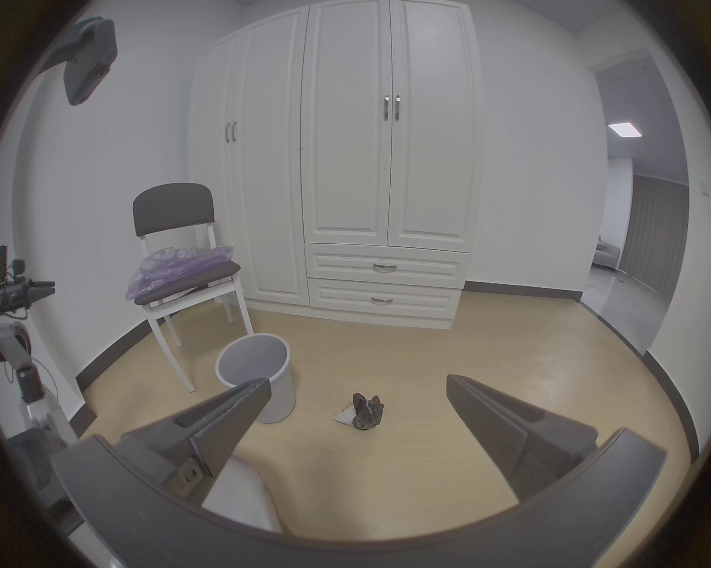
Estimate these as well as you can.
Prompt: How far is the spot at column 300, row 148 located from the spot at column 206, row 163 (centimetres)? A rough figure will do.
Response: 61

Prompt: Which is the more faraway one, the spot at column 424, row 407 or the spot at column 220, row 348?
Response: spot at column 220, row 348

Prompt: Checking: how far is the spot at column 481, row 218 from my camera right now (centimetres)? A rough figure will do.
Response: 121

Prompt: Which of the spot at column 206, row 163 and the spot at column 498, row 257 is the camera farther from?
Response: spot at column 498, row 257

